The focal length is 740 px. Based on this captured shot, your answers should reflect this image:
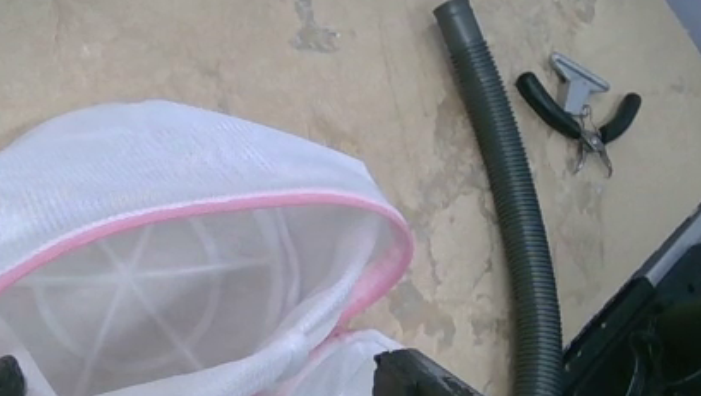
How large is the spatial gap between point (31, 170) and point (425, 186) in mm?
266

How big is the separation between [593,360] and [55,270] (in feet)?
1.101

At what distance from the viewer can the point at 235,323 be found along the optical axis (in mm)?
357

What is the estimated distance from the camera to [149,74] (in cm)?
38.6

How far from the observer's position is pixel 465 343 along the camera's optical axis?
44.0cm

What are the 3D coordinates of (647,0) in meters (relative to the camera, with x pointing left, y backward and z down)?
(-0.242, -0.658, -0.162)

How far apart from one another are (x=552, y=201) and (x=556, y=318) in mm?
102

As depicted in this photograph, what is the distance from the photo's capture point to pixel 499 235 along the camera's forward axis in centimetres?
48.3

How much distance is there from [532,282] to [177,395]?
0.852ft

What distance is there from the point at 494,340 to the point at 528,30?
238 mm

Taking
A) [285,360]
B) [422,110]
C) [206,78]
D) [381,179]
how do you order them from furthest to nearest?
1. [422,110]
2. [381,179]
3. [206,78]
4. [285,360]

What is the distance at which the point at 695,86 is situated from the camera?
654 mm

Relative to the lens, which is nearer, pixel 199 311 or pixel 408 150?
pixel 199 311

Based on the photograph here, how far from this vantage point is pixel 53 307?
317 mm

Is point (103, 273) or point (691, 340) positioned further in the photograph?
point (691, 340)

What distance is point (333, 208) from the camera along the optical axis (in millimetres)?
300

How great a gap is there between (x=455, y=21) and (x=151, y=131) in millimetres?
262

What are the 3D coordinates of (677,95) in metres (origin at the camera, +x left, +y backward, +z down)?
(-0.259, -0.636, -0.081)

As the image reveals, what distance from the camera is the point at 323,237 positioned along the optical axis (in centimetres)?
31.6

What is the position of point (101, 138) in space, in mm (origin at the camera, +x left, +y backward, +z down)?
(96, -276, -23)

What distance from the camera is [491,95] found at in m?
0.483

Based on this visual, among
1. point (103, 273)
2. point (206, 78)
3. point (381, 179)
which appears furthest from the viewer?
point (381, 179)

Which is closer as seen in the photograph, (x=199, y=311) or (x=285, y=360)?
(x=285, y=360)
